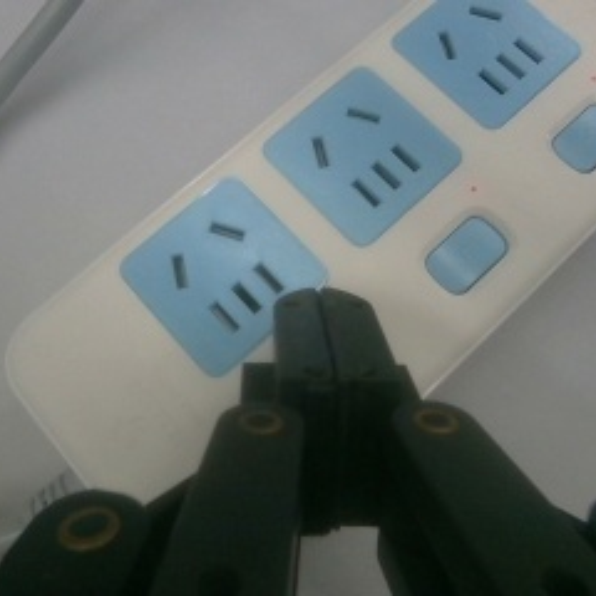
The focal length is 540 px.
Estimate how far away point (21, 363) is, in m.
0.12
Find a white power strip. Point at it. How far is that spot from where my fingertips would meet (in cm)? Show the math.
Where the fingertips would meet: pixel (312, 329), depth ~ 11.2 cm
White power strip: pixel (433, 175), depth ~ 12.3 cm
Ahead = object depth - fingertip depth = 12.3 - 11.2 = 1.1 cm
Right of the fingertips ~ 2.8 cm
Down from the fingertips ~ -3.4 cm
Straight-line distance = sqrt(ahead**2 + right**2 + down**2) = sqrt(1.1**2 + 2.8**2 + (-3.4)**2) = 4.5 cm
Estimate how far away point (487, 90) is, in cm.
12.8
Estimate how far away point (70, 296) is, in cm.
11.9
